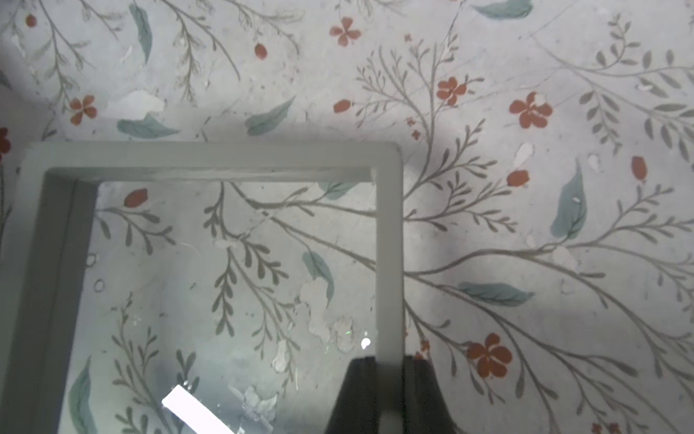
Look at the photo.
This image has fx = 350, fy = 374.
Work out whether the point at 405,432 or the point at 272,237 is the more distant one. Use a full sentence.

Of the two, the point at 405,432 and the point at 272,237, the farther is the point at 272,237.

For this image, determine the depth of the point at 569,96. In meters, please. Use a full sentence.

Seen from the camera, the point at 569,96 lies at a depth of 0.141m.

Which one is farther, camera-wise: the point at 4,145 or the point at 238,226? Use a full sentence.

Between the point at 4,145 and the point at 238,226, the one lying at greater depth is the point at 4,145.

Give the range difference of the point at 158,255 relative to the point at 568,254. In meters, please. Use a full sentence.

The depth gap between the point at 568,254 and the farther point at 158,255 is 0.028m.

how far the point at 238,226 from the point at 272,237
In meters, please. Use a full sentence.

The vector from the point at 238,226 to the point at 272,237 has a length of 0.016m.

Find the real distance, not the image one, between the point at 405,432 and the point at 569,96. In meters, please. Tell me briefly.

Straight-line distance, the point at 405,432 to the point at 569,96: 0.141m.

